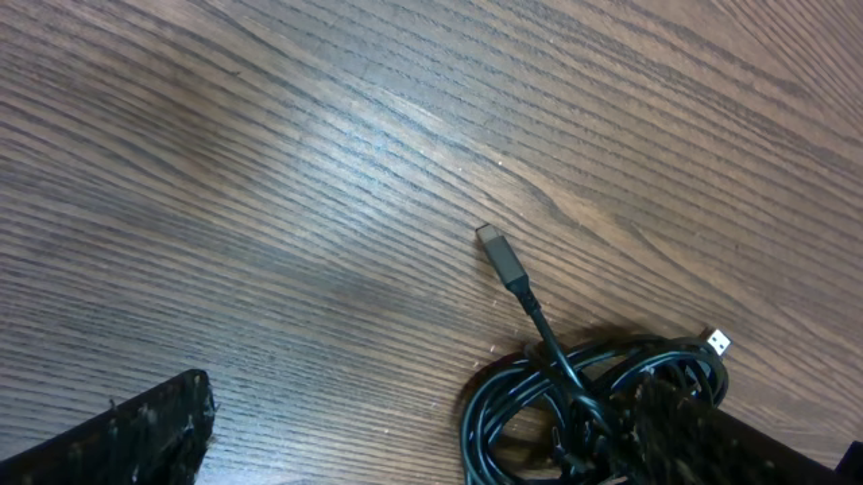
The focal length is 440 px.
**Question:** What's the horizontal offset of the plug at (x=495, y=252) from the tool tip in this view? In millimeters, please. Use signs: + is right.
**Answer:** +29

**Question:** how far till the fingertips are even with the plug at (x=495, y=252)
In millimeters, please.
**Answer:** 106

